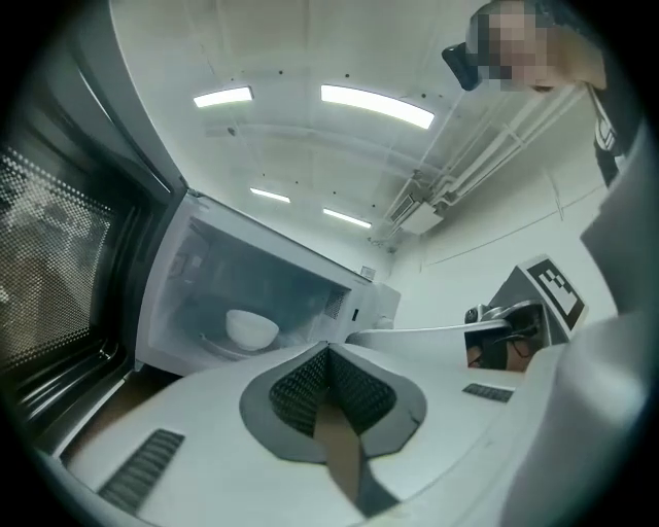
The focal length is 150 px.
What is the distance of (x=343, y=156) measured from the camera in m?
2.449

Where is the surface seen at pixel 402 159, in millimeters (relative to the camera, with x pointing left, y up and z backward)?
(-1196, 1736, -2137)

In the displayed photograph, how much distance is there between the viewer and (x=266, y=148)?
9.062 ft

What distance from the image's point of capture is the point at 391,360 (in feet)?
0.249

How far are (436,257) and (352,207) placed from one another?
2.314m

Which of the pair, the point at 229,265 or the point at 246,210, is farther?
the point at 246,210

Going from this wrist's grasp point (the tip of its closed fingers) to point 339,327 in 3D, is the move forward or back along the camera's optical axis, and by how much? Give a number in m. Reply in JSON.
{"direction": "forward", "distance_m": 0.162}

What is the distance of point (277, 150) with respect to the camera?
109.19 inches

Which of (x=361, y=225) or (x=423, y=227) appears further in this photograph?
(x=361, y=225)

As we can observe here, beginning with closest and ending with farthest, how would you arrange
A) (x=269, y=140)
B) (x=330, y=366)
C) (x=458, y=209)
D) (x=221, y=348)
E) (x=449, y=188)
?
(x=330, y=366) → (x=221, y=348) → (x=449, y=188) → (x=458, y=209) → (x=269, y=140)

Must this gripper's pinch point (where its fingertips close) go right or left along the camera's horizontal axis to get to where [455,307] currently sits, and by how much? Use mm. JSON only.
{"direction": "right", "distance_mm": 1680}

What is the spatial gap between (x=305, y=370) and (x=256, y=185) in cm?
519.0

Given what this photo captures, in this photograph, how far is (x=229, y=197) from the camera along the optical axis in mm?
4093

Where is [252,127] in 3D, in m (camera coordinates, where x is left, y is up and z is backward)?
(1.494, 2.690, -2.269)

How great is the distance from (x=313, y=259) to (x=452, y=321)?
231.2 centimetres

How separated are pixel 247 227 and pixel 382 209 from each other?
380.5 cm

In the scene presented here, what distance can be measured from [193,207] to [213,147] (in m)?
4.603

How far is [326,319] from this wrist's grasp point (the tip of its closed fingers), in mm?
203

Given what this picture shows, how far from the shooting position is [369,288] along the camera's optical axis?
30.1 cm

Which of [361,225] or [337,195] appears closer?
[337,195]

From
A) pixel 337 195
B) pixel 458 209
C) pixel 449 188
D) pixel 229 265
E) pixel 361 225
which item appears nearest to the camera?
pixel 229 265

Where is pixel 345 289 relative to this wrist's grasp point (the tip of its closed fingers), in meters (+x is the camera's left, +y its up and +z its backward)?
(-0.022, 0.006, -0.178)

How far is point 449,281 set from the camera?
6.576 feet

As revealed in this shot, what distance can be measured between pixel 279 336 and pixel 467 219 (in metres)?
2.878

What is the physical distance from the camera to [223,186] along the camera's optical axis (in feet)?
12.226

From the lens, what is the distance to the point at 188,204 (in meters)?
0.139

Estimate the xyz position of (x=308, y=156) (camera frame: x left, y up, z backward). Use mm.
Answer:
(420, 2165, -2755)
